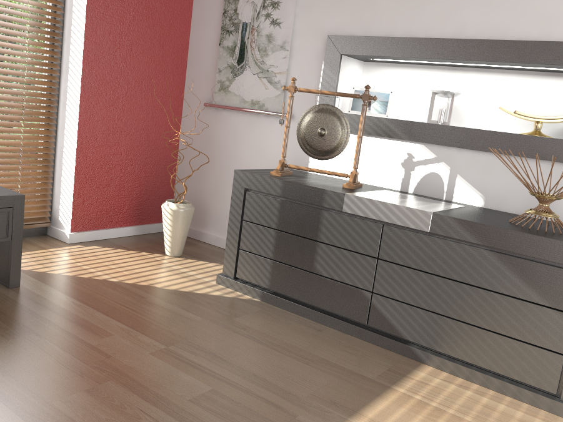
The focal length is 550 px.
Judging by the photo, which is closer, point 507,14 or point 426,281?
point 426,281

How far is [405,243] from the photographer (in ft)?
7.48

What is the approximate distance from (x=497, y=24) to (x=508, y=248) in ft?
3.69

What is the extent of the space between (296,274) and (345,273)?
10.4 inches

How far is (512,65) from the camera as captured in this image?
2.60 metres

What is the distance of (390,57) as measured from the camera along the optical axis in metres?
2.85

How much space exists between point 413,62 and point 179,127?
5.43 ft

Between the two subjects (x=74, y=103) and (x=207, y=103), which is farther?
(x=207, y=103)

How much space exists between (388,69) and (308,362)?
178cm

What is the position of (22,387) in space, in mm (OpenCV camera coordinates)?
(-790, 538, 1690)

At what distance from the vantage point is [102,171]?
11.0ft

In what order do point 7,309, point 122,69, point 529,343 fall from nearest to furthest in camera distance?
point 529,343
point 7,309
point 122,69

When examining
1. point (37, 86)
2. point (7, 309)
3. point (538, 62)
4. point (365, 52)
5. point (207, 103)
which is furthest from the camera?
point (207, 103)

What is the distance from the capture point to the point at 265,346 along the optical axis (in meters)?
2.21

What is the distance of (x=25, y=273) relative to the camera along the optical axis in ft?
8.75

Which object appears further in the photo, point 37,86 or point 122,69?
point 122,69

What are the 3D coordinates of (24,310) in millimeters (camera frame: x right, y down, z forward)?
(-1042, 404, 2245)

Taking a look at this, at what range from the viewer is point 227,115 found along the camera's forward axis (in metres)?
3.54

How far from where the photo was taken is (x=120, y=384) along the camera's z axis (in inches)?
70.1

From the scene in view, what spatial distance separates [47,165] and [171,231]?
85 cm

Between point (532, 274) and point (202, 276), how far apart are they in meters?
1.65

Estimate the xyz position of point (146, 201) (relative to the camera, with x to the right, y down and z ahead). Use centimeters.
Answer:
(-90, -6, 369)

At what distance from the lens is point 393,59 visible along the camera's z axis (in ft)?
9.64
